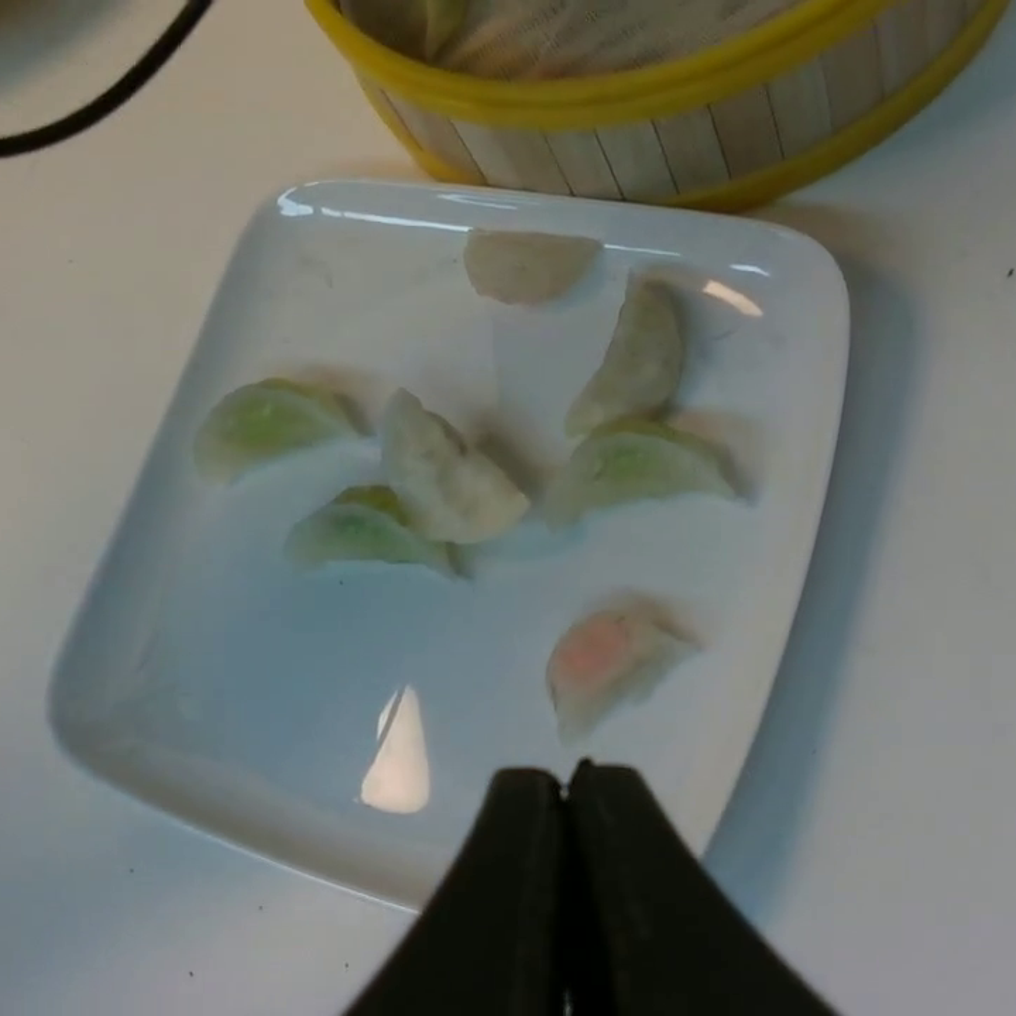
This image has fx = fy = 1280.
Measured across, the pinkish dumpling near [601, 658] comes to 1.1 inches.
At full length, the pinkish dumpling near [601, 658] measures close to 1.7 inches.
